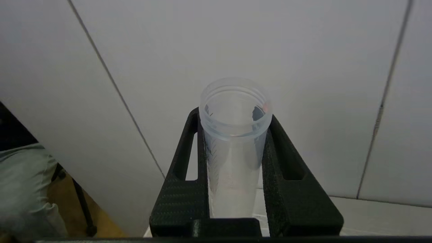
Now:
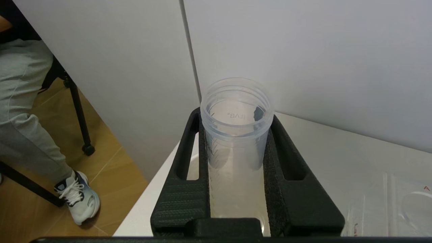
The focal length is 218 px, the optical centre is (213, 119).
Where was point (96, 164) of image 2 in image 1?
out of view
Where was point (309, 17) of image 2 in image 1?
hidden
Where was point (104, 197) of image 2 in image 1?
out of view
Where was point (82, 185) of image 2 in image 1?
out of view
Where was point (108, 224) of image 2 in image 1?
out of view
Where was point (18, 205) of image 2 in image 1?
out of view
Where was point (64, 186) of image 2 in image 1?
out of view
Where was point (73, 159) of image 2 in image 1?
out of view
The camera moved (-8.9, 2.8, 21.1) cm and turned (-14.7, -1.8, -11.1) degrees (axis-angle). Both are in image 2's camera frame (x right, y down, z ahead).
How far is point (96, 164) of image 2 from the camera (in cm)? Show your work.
Same point in image 1: out of view, so can't triangulate
Depth by eye ≈ 125.2 cm
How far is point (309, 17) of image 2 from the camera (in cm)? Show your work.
Same point in image 1: hidden, so can't triangulate
Depth by eye ≈ 20.8 cm
